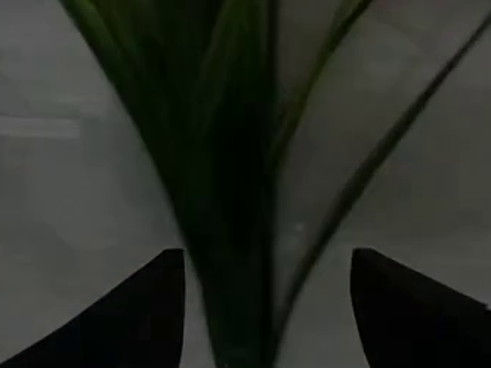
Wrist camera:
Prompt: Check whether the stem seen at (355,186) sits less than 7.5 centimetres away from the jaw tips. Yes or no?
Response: Yes.

